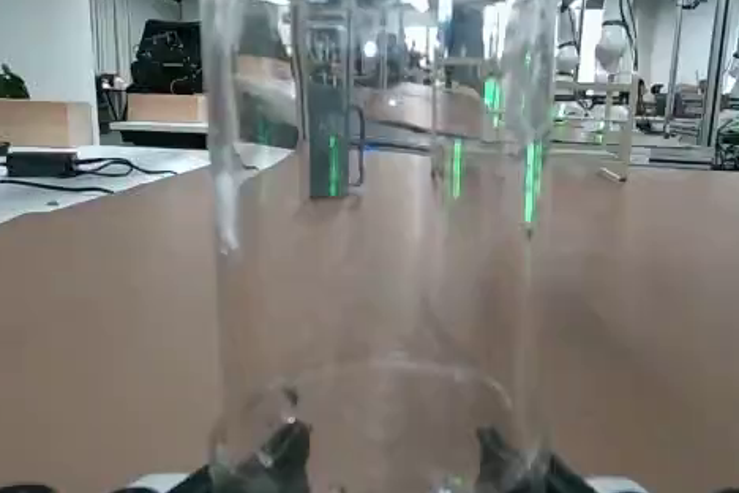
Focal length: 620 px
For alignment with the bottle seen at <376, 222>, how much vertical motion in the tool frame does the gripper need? In the gripper's frame, the bottle seen at <376, 222> sits relative to its pointing line, up or down, at 6.0 cm up.
